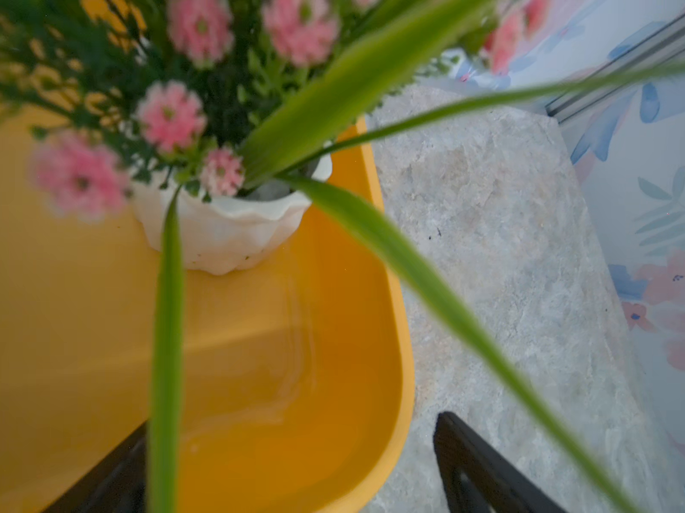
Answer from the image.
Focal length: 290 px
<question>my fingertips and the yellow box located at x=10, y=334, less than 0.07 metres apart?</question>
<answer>No.</answer>
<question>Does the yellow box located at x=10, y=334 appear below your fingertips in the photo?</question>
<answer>No.</answer>
